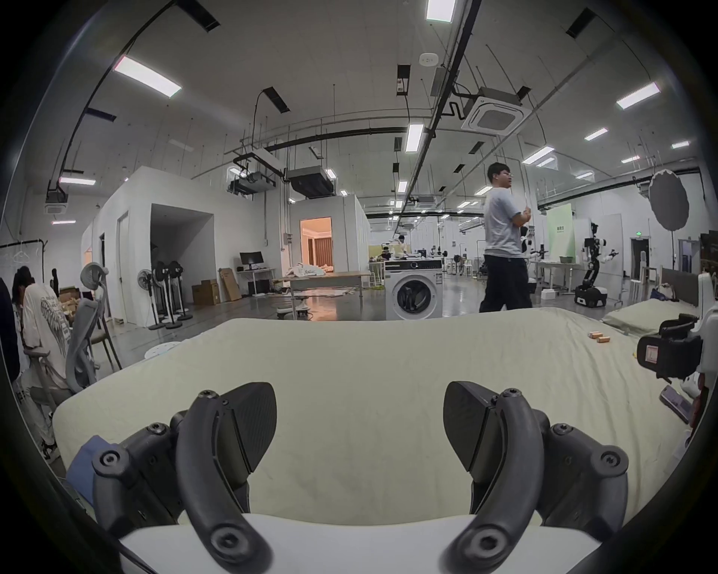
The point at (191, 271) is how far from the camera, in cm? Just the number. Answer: 465.8
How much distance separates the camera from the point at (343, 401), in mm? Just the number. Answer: 429
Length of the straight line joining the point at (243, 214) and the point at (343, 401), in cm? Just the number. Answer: 671.5
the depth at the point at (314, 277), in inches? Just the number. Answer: 80.7
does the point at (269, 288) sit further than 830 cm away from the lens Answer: No.
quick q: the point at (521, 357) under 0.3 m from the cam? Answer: No.
